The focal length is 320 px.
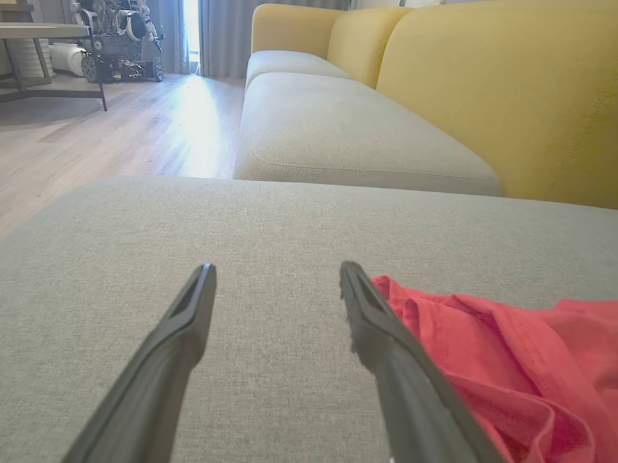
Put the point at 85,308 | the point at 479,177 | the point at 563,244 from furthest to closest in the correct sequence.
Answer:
1. the point at 479,177
2. the point at 563,244
3. the point at 85,308

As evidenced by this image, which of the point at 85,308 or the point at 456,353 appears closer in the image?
the point at 456,353

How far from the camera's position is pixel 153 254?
268 millimetres

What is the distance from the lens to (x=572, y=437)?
13.0 centimetres

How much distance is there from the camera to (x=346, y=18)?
215.1 cm

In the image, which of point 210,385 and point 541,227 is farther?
point 541,227

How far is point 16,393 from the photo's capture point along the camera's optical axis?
0.513ft

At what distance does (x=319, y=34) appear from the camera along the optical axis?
2.536 meters

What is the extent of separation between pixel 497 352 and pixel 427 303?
4.1 centimetres

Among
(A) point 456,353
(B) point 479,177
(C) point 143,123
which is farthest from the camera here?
(C) point 143,123

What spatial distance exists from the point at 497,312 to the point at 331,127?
0.635 meters

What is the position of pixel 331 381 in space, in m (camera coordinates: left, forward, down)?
(-0.014, 0.193, 0.093)

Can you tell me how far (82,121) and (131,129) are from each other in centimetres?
30.6

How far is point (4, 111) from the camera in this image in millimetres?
1663

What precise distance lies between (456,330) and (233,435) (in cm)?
13.4

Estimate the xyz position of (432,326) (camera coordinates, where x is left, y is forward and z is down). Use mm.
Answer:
(-67, 178, 52)

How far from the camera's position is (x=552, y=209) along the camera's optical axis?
46.9cm

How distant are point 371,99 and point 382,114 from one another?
0.685 ft

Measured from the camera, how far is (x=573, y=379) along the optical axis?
146mm

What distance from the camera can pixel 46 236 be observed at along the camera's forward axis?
0.282 metres

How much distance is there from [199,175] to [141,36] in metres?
2.331

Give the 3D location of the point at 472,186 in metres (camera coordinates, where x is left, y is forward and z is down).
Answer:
(-0.336, 0.687, -0.093)
